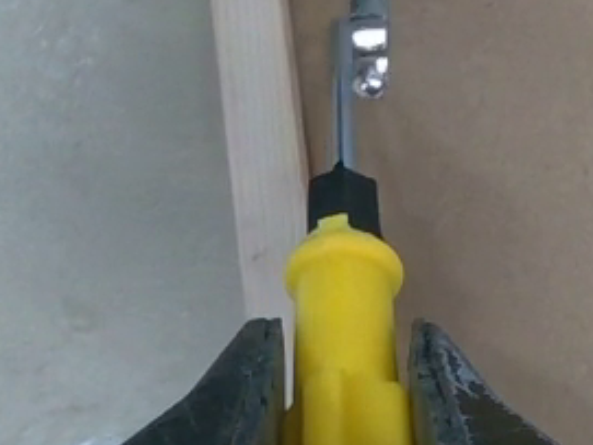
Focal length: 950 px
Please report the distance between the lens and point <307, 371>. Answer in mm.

130 mm, roughly.

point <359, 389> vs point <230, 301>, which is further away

Point <230, 301>, it's more distant.

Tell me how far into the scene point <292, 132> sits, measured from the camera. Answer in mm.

203 mm.

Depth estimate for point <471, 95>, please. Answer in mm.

Its depth is about 198 mm.

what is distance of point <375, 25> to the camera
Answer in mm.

The depth is 197 mm.

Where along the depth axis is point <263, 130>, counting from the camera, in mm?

That's 205 mm.

